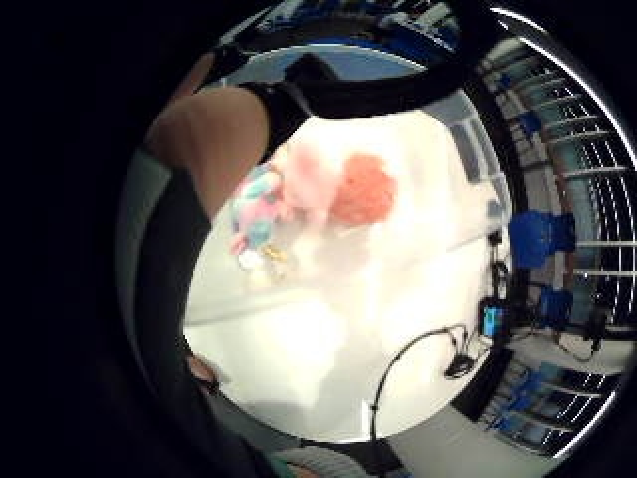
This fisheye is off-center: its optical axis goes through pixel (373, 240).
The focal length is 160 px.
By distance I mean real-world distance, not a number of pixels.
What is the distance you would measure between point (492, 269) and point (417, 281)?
1.021 feet

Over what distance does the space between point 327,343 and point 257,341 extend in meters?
0.133

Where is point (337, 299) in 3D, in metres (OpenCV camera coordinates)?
(-0.063, 0.103, 0.270)

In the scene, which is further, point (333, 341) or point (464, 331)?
point (464, 331)

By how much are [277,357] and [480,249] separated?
56.2 centimetres

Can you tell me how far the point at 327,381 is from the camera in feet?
0.800

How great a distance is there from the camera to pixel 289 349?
8.97 inches

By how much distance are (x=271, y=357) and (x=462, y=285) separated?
18.35 inches

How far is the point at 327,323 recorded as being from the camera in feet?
0.849

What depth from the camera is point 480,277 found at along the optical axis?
40.8 centimetres

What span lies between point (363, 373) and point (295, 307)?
0.203 metres

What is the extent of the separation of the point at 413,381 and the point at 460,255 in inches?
14.10

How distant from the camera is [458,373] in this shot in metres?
0.343

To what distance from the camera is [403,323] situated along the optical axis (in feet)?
1.017

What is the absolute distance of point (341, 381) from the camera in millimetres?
253

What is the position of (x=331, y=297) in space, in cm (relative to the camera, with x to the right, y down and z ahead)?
(-7.3, 9.8, 26.7)

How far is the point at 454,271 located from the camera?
1.207ft

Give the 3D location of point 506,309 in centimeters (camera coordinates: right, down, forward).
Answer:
(38.3, 19.8, 33.6)

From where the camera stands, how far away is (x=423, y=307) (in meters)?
0.331

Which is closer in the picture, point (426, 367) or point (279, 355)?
point (279, 355)
